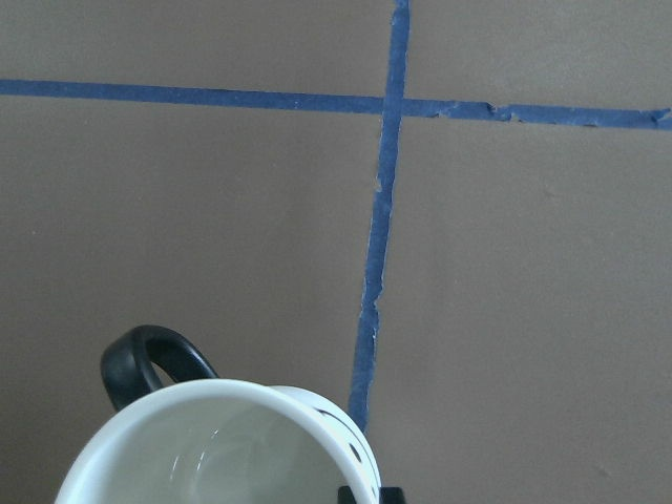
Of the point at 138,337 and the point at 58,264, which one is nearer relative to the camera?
the point at 138,337

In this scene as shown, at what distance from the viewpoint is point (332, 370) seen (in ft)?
0.763

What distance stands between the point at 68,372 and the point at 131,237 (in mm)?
75

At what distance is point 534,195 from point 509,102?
0.167 ft

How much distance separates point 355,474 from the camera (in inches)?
5.97

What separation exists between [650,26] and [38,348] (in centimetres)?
35.6

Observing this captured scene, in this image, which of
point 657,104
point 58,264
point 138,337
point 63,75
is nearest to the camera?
point 138,337

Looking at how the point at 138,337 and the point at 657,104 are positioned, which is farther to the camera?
the point at 657,104

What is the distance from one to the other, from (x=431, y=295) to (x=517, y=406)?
0.062 meters

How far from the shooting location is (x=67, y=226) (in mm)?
265

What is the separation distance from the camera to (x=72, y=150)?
27.4 cm

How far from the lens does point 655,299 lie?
221mm

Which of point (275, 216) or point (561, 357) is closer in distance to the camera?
point (561, 357)

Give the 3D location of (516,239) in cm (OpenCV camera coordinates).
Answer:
(8.7, -0.7, 23.4)

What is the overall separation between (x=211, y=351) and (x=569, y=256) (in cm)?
17.8

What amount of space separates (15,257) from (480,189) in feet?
0.819

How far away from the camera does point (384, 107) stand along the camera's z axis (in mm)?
256

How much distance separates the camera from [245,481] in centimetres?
19.1

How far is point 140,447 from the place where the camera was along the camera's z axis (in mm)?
148

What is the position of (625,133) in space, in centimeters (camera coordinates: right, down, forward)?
(14.2, -5.9, 23.8)

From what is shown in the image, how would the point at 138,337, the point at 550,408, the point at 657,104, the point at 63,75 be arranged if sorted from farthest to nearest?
the point at 63,75 > the point at 657,104 > the point at 550,408 > the point at 138,337

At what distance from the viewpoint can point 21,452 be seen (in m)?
0.243

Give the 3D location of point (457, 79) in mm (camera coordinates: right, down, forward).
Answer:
(63, -91, 255)
